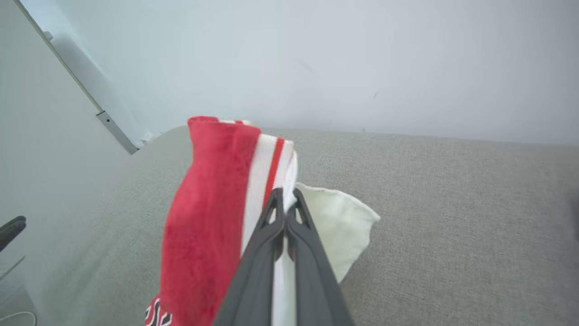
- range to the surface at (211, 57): 66.3 cm
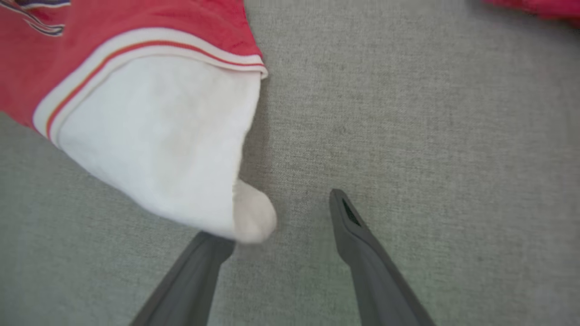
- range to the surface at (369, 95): 12.1 cm
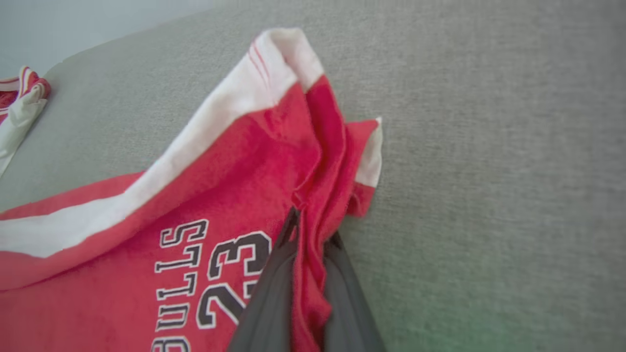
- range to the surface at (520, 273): 7.8 cm
